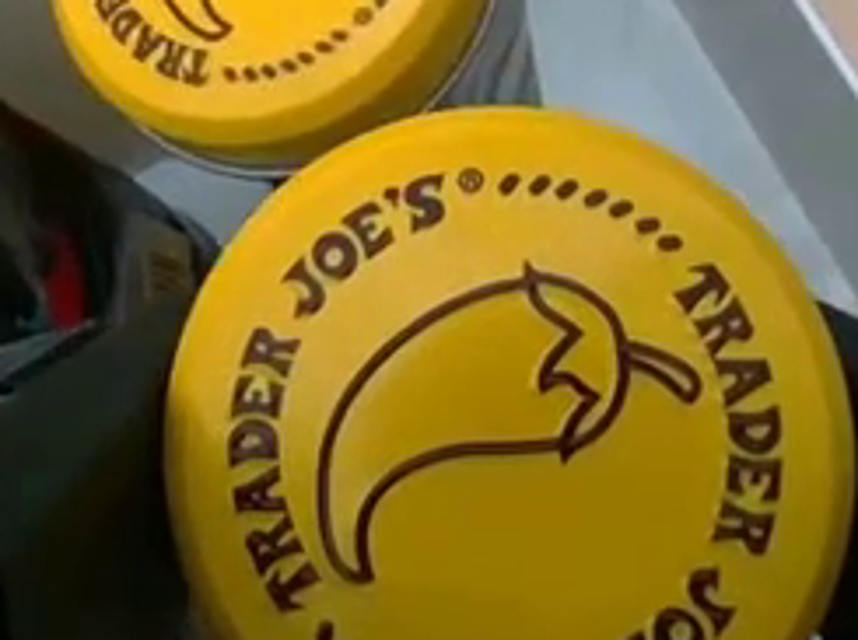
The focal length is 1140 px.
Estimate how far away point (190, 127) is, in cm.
11.3
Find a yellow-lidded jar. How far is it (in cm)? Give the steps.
Location: (506, 435)
Opposite edges: (173, 440), (852, 440)
Size in the image = 852 - 173 = 679 px
True size ≈ 4.5 cm
Depth = focal length × true size / size in the image = 1140 × 4.5 / 679 = 7.6 cm
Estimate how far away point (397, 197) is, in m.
0.08
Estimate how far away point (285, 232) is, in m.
0.08
